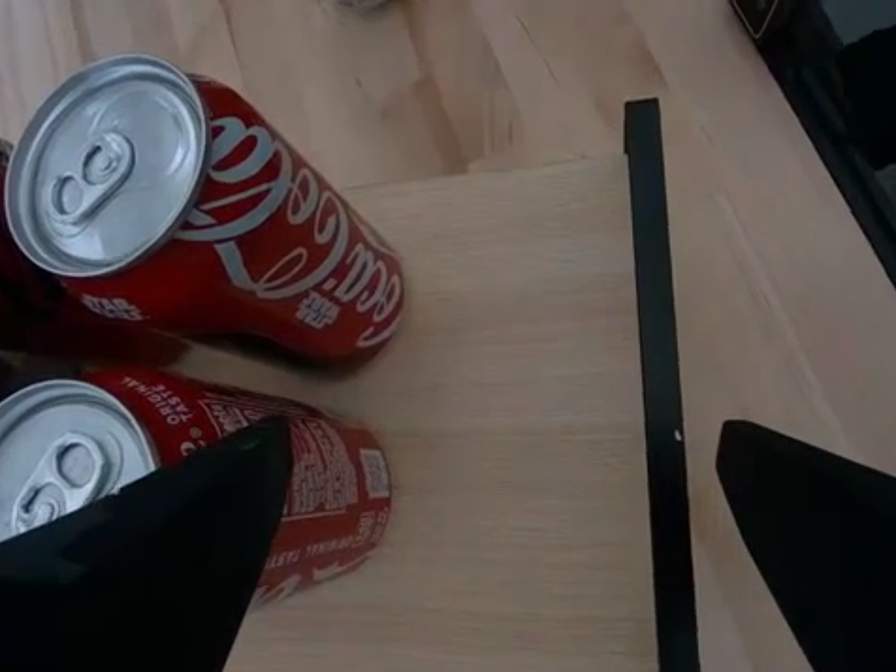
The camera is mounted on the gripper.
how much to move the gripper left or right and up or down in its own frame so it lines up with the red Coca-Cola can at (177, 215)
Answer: Left by 6.8 cm / up by 3.7 cm.
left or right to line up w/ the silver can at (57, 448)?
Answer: Left.
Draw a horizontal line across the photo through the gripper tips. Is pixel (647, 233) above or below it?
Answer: Above.
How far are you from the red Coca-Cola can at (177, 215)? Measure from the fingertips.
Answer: 8.4 cm.
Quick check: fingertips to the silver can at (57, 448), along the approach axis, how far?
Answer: 0.9 cm.
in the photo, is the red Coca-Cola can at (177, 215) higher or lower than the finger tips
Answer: Higher.
